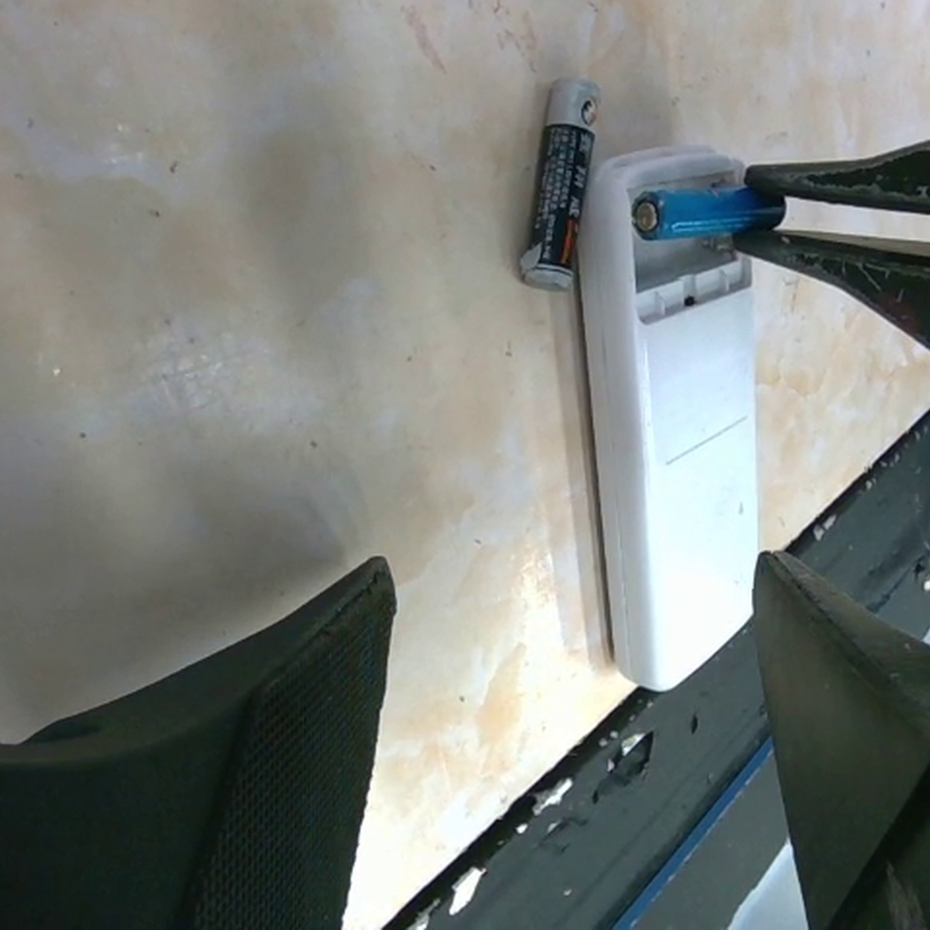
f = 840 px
The left/right displacement of the blue battery located at (677,214) relative to the tool tip is 2.1 cm to the right.
Distance from the claw tips to the dark battery located at (574,95) is estimated at 9.6 cm.
For the fingertips to be even with the blue battery located at (677,214), the arm must advance 7.7 cm.
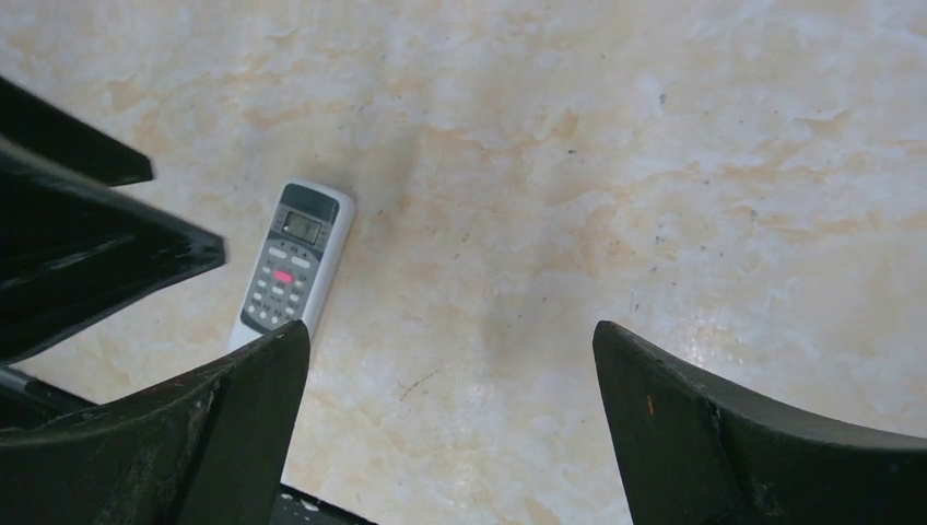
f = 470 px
The left/right displacement of the remote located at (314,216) relative to the tool tip is 9.4 cm to the left.
For the fingertips to be even with the remote, the arm must advance 14.5 cm.
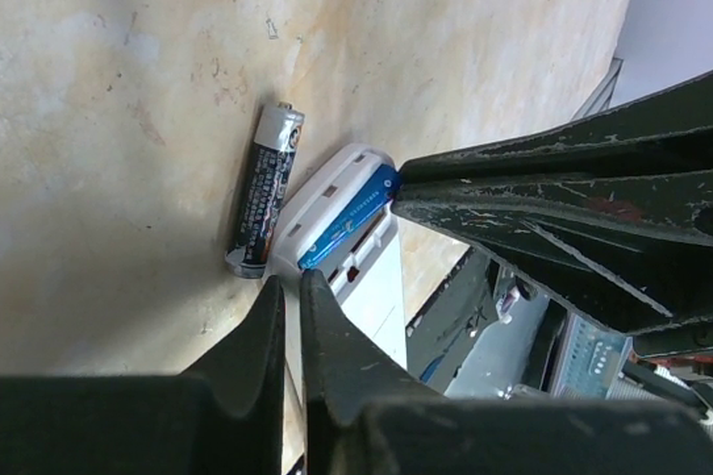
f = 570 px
The left/right displacement of the dark battery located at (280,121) relative to the tool tip is 0.4 cm to the left.
For the fingertips to be even with the dark battery, the arm must advance 1.8 cm.
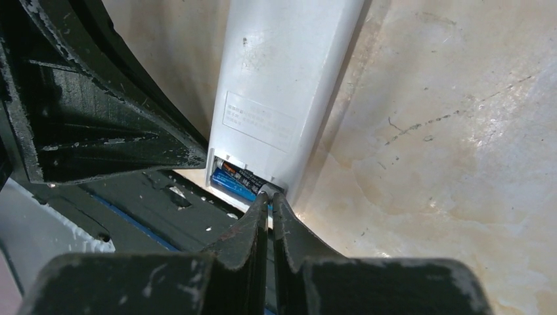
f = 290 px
The left/right displacement of the blue strip located at (99,199) relative to the tool tip is 15.0 cm to the left.
For the fingertips to be even with the blue strip located at (99,199), the arm must advance 5.0 cm.
